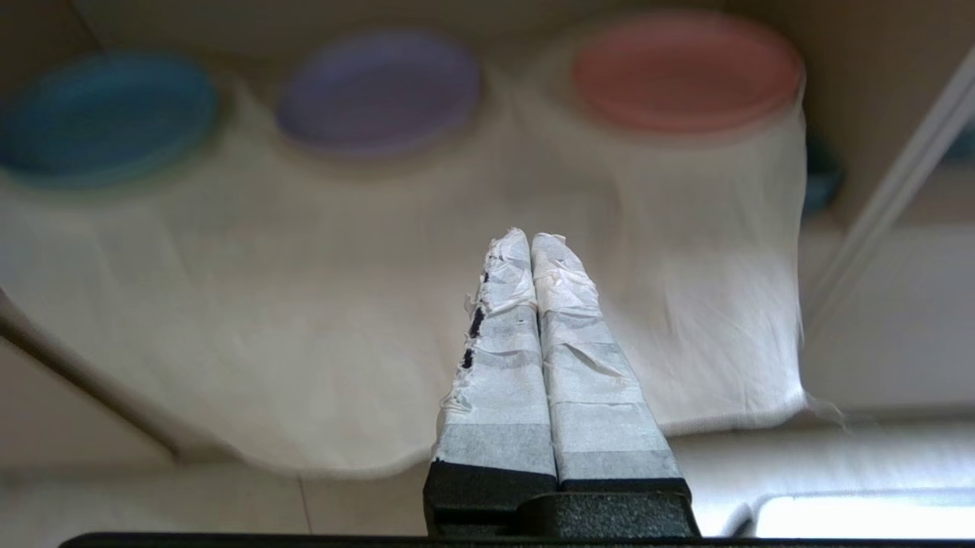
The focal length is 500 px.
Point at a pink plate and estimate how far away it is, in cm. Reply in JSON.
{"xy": [682, 71], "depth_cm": 50.1}
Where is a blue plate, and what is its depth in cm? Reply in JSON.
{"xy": [116, 113], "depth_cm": 51.3}
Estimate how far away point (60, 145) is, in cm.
47.5
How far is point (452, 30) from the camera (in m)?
0.621
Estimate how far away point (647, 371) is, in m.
0.447
